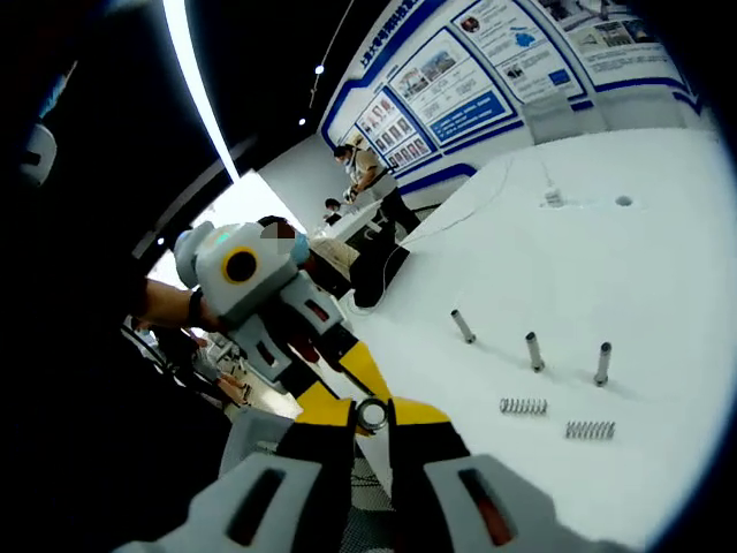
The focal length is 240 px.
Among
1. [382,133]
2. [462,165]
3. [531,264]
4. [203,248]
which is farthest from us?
[382,133]

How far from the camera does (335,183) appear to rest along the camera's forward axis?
4.525 m

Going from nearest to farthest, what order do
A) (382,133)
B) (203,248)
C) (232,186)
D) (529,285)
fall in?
1. (203,248)
2. (529,285)
3. (382,133)
4. (232,186)

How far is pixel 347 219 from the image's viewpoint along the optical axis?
259.0 centimetres

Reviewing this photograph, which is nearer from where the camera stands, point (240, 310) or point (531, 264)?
point (240, 310)

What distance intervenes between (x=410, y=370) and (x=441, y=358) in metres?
0.053

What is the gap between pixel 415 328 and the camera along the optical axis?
426 millimetres

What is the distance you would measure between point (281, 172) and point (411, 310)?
469.3 cm

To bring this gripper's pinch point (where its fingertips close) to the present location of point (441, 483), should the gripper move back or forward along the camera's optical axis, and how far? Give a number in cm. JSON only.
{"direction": "back", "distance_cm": 8.2}

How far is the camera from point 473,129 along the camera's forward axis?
6.476 ft

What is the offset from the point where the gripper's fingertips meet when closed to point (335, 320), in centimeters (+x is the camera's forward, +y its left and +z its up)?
(4.0, 3.0, 3.7)

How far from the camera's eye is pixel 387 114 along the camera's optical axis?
2.636m

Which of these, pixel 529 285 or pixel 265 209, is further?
pixel 265 209

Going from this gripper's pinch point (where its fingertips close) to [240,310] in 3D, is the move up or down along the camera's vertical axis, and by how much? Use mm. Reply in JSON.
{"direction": "up", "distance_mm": 43}

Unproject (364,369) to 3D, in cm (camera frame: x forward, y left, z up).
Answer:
(14.2, 0.5, -5.1)

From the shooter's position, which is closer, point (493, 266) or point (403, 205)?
point (493, 266)

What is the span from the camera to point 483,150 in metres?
2.107

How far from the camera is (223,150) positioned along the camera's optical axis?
226.2 centimetres

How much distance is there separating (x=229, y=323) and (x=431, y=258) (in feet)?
1.704

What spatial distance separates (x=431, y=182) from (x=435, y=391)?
3376 millimetres

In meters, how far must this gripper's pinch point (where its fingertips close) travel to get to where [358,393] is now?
0.282

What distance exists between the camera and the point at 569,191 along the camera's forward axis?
0.392 meters

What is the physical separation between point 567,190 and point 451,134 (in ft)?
7.806

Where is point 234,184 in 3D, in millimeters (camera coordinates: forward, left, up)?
(3832, 2668, 1936)

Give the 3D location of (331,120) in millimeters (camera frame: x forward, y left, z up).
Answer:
(3574, 750, 2957)

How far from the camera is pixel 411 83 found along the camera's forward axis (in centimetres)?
196.1

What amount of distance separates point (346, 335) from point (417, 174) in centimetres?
355.3
